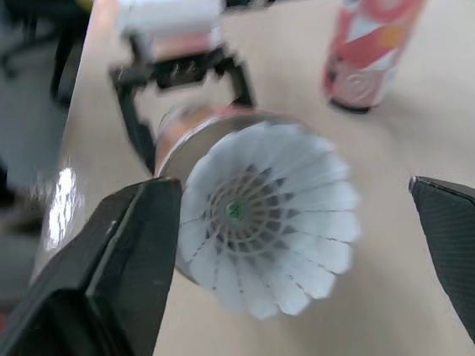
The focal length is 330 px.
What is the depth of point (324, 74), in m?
0.324
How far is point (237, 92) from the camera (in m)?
0.238
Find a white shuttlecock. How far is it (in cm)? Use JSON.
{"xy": [268, 225], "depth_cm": 14.7}
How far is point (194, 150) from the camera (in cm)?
14.2
